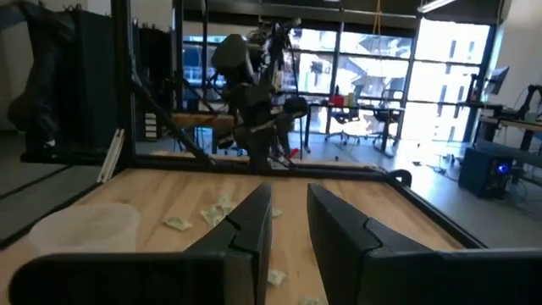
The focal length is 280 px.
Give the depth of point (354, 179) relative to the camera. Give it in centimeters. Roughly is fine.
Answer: About 78 cm
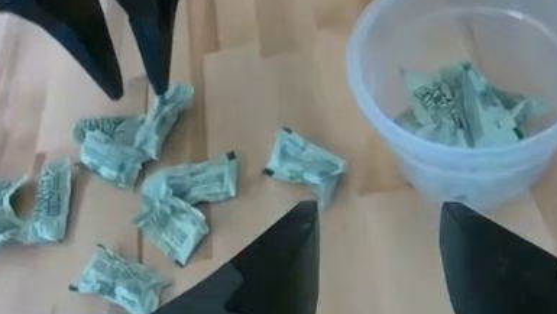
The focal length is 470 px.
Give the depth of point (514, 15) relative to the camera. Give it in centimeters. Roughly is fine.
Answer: About 21 cm
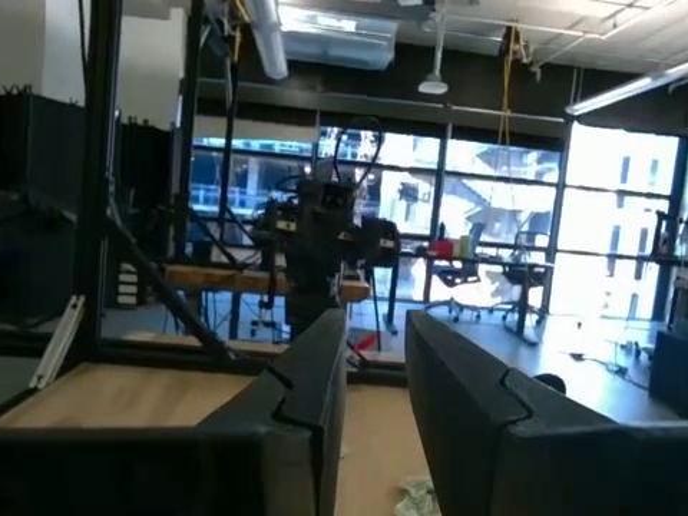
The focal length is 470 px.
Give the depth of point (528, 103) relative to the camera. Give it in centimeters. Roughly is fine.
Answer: About 483 cm
